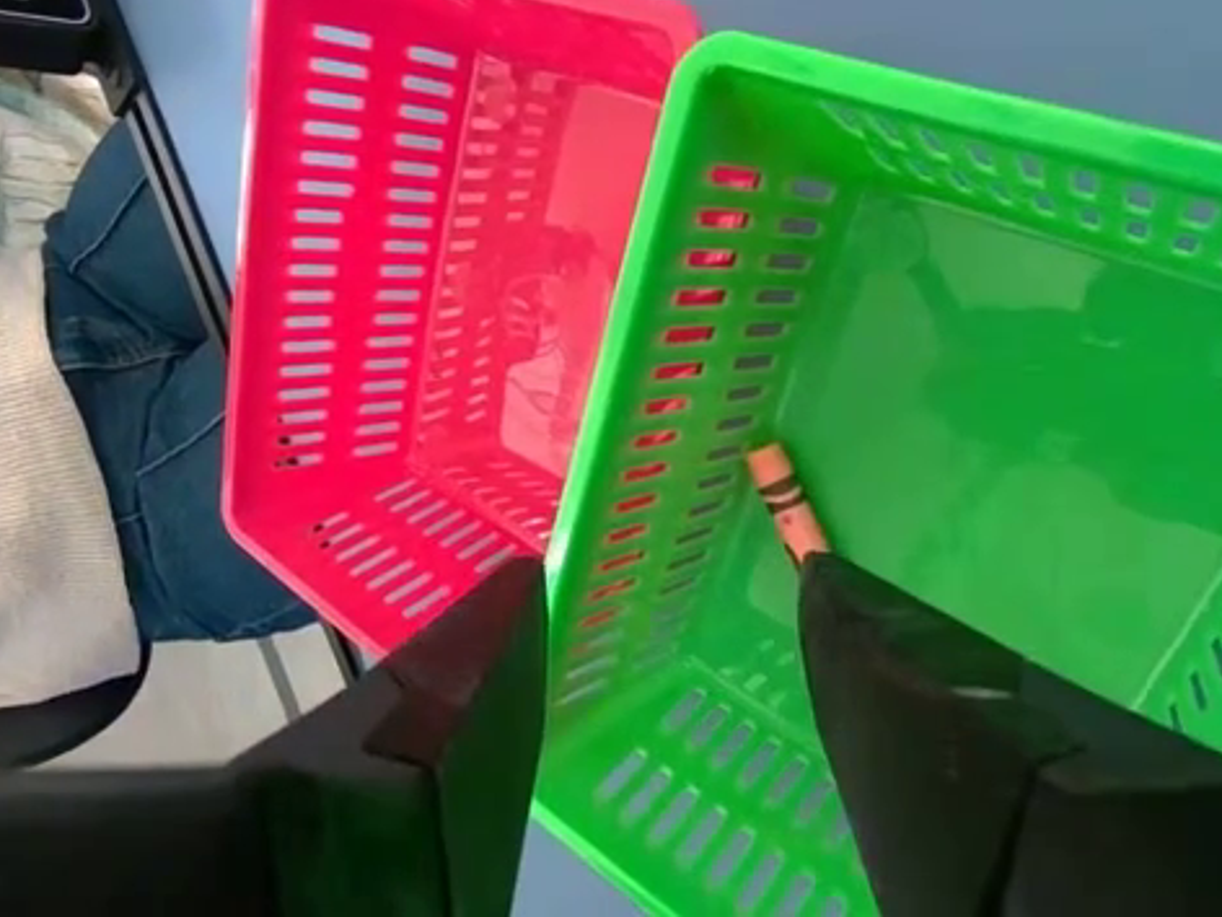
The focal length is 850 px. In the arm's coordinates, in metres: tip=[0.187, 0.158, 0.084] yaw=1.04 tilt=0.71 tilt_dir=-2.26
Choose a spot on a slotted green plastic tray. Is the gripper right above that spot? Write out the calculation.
Slotted green plastic tray: pixel (1023, 400)
Spot straight below the gripper: (922, 460)
Gap right in the picture ≈ 0.018 m
Gap up in the picture ≈ 0.015 m
Picture right, in the arm's axes = (cos(yaw), sin(yaw)) = (cos(1.04), sin(1.04)) = (0.506, 0.862)
Picture up, in the arm's axes = (-sin(yaw), cos(yaw)) = (-0.862, 0.506)
Move = gap right × picture right + gap up × picture up = 0.018 × (0.506, 0.862) + 0.015 × (-0.862, 0.506) = (-0.004, 0.023) m
Goal = tip + move = (0.187, 0.158) + (-0.004, 0.023) = (0.183, 0.181) m
Distance to move = √((-0.004)² + 0.023²) = 0.023 m
Lined up (within 0.02 m)? 0.023 ≥ 0.02, so no
